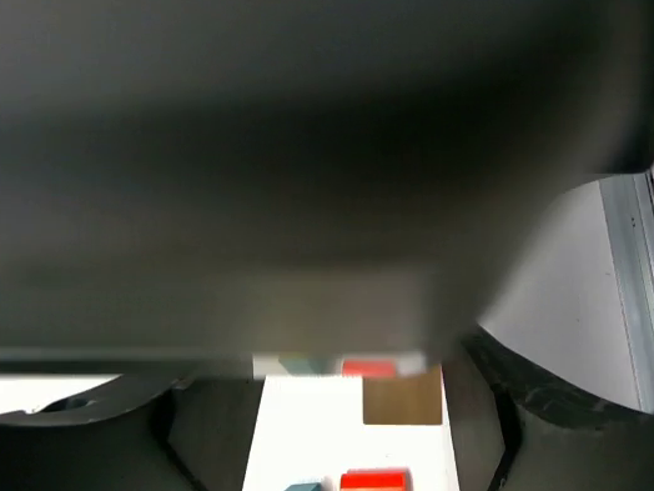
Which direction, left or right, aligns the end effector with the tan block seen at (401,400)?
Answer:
Right
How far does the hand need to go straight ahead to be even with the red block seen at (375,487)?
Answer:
20 millimeters
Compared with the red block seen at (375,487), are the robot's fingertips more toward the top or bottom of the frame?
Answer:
Top
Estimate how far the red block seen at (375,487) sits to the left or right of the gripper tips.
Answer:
8 millimeters right
